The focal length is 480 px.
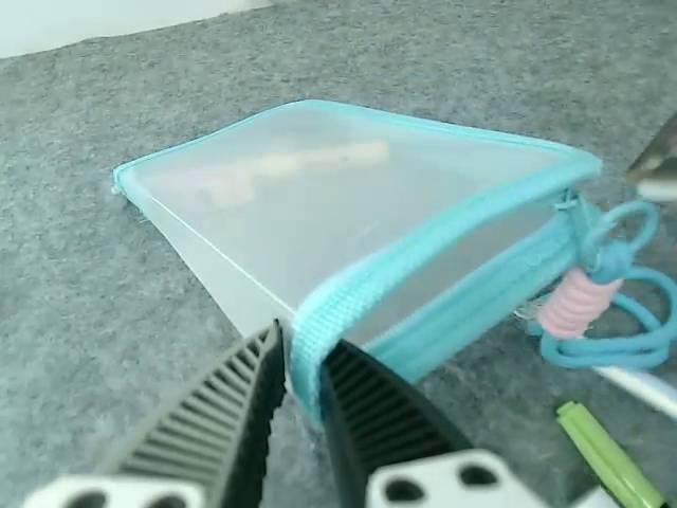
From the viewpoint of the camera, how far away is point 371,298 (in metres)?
0.112

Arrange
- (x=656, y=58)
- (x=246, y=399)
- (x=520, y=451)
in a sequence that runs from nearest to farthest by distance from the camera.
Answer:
(x=246, y=399) → (x=520, y=451) → (x=656, y=58)

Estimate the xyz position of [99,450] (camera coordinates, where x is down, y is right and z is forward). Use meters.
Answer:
(0.076, -0.094, 0.190)

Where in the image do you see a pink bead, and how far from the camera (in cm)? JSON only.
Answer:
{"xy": [578, 303], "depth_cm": 16.3}

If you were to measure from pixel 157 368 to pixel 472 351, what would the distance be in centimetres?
13.2

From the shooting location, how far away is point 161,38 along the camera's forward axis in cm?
33.3

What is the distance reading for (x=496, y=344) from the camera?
19.4 cm

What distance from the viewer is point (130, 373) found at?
0.671 ft

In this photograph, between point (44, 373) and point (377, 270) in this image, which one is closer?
point (377, 270)

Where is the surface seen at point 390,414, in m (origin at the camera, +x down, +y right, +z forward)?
(0.029, 0.010, 0.090)

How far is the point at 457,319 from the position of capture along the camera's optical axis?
0.134 meters

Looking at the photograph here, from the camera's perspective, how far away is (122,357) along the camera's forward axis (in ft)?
0.684

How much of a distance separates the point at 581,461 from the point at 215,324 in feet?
0.501

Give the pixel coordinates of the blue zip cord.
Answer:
(625, 307)

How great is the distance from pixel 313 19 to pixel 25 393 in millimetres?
277

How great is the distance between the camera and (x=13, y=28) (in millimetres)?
333

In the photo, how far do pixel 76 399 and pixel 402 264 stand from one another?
0.162 meters

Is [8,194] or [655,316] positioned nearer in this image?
[655,316]

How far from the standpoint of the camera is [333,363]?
4.26 inches
